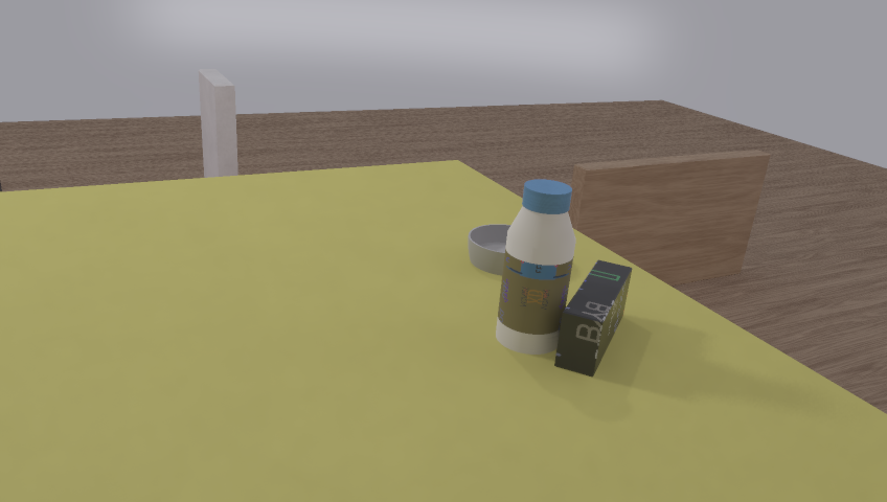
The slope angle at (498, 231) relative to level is 85 degrees.
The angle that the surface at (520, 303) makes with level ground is 90 degrees.
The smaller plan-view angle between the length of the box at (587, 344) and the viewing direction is 22 degrees.
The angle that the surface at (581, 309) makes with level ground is 0 degrees.
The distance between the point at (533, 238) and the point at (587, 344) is 73mm.
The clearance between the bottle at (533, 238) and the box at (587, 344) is 5mm.
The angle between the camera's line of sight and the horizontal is 23 degrees.
